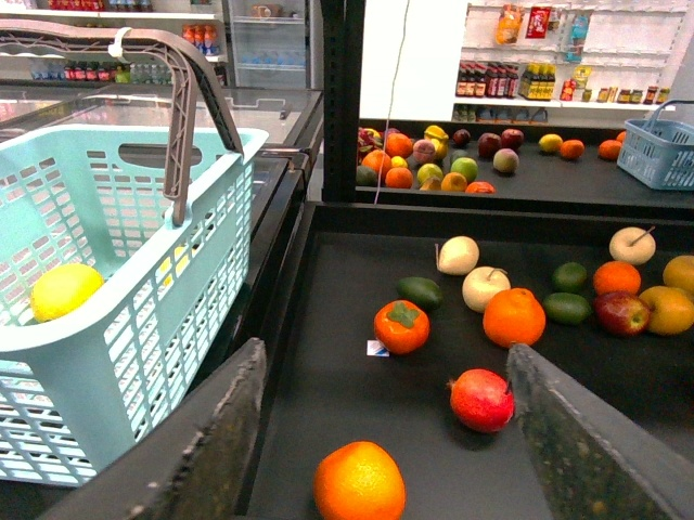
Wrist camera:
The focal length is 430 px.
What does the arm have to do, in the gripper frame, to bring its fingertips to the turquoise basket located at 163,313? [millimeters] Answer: 142 millimeters to the left; 119 millimeters down; 177 millimeters forward
